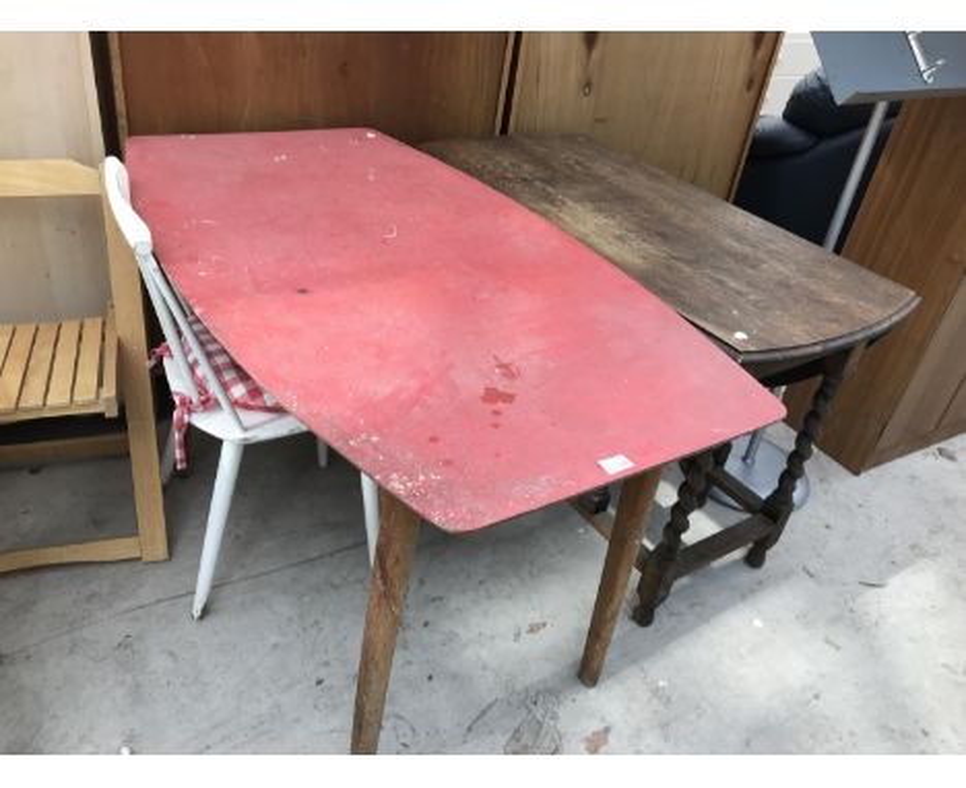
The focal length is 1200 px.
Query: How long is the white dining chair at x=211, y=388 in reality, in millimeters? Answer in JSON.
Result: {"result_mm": 795}
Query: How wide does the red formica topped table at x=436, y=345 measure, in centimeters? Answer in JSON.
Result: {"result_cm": 83.9}
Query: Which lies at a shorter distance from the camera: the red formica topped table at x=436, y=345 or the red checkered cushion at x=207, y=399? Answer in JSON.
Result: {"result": "red formica topped table"}
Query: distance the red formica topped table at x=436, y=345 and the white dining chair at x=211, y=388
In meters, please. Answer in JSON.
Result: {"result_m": 0.450}
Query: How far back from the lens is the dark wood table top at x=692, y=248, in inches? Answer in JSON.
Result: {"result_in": 85.7}
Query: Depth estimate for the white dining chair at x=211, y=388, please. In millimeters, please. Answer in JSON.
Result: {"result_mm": 1978}
